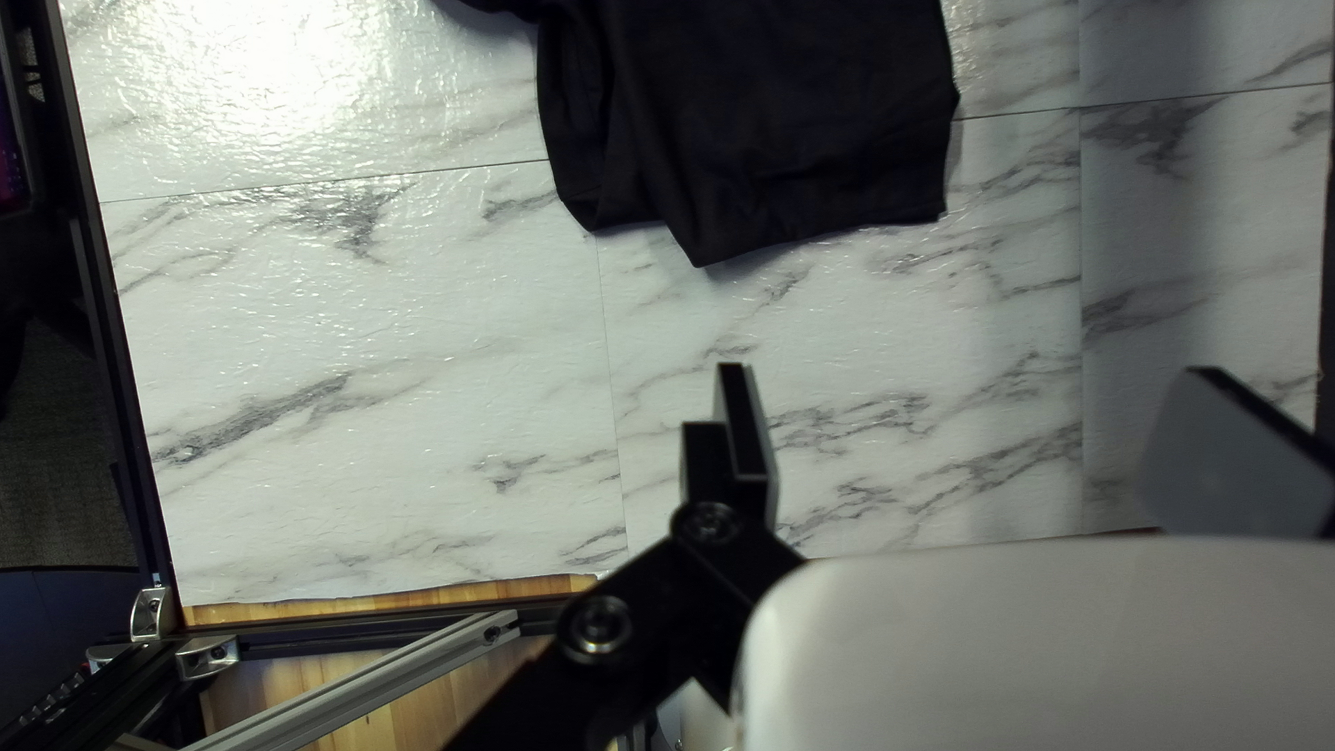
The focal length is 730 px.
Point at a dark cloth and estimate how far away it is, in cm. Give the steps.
Pixel: (748, 113)
Edge pixels: (544, 133), (948, 133)
Apparent span = 948 - 544 = 404 px
Actual span ~ 24.7 cm
Distance = focal length * actual span / apparent span = 730 * 24.7 / 404 = 44.6 cm
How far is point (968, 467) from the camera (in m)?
0.49
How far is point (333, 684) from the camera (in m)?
0.42
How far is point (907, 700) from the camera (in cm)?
6.5
